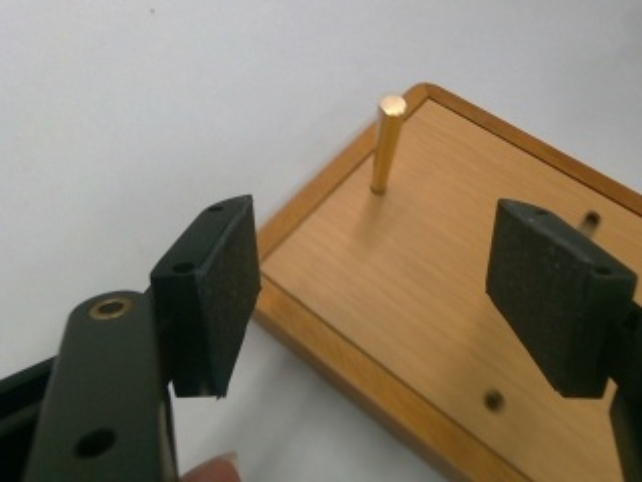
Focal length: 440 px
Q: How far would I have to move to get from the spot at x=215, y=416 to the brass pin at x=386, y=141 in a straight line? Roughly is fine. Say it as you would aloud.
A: ninety-nine millimetres
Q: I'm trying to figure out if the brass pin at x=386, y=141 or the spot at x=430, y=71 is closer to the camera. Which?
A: the brass pin at x=386, y=141
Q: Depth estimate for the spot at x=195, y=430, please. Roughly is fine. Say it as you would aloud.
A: one hundred thirty-one millimetres
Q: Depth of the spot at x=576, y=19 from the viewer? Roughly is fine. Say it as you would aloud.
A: two hundred forty-six millimetres
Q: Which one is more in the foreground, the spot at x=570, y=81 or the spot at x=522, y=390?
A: the spot at x=522, y=390
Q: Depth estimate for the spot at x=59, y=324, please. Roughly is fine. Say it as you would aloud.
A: one hundred forty-seven millimetres
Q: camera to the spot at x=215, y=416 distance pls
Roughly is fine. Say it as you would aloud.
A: one hundred thirty-three millimetres
